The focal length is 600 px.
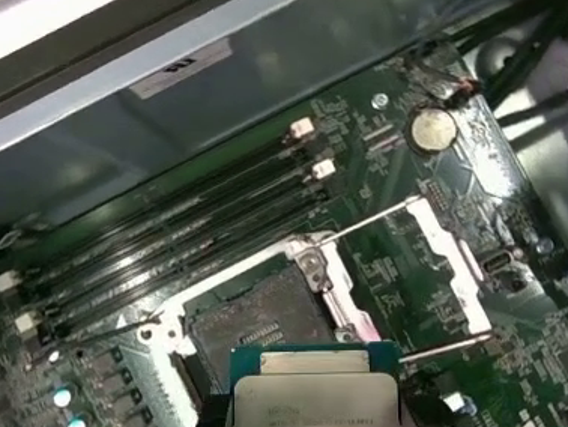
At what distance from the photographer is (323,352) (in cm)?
16.1

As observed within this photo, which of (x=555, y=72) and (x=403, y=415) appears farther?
(x=555, y=72)

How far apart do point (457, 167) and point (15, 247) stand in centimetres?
20.8

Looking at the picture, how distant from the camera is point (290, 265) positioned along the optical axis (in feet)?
0.895

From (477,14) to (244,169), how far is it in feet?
0.445

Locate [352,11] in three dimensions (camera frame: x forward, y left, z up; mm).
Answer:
(190, -22, 65)

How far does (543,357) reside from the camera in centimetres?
27.4

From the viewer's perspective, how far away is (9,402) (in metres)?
0.277

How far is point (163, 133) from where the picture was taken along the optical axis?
0.222 meters

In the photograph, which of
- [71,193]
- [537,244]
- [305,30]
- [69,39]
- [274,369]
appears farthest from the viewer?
[537,244]

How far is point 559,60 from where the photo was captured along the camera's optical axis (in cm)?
29.5

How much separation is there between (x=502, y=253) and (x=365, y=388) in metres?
0.133

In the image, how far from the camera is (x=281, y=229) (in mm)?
276

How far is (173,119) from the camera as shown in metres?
0.212

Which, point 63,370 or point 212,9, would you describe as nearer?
point 212,9

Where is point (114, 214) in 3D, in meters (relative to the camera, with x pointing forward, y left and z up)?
(0.277, 0.079, 0.000)

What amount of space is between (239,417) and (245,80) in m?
0.115

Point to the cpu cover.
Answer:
(451, 263)
